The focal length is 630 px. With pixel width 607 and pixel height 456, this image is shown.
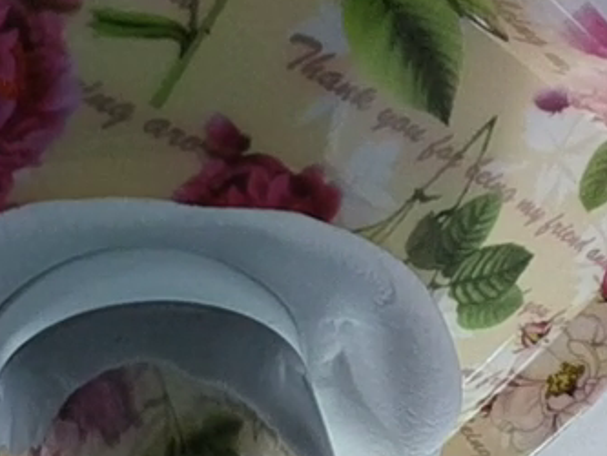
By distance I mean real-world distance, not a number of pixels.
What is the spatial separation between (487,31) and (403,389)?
56 mm

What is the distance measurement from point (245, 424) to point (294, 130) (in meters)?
0.04

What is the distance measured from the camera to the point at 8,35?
0.07 meters

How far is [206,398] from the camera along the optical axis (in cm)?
7.8

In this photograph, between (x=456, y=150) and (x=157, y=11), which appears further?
(x=456, y=150)

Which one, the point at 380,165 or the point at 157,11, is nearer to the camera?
the point at 157,11

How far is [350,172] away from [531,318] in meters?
0.06

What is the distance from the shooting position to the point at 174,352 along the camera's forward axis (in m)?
0.08

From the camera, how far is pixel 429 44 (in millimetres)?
84

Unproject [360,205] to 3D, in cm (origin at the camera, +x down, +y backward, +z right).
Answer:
(-0.3, -9.6, 0.9)

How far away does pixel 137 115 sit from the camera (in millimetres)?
78

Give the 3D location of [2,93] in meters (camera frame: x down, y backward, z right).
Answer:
(-0.017, -0.071, -0.037)

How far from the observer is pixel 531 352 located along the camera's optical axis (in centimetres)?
13.5

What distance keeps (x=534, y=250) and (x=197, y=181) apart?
2.62 inches

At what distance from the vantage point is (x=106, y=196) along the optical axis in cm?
8.3

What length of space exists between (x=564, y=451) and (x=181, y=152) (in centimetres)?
16.2

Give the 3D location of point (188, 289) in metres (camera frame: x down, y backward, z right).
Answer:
(0.009, -0.087, -0.016)

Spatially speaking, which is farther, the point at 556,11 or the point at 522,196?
the point at 522,196

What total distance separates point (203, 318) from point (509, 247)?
2.30 inches

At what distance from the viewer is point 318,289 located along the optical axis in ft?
0.31

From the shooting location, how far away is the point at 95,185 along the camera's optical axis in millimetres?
82
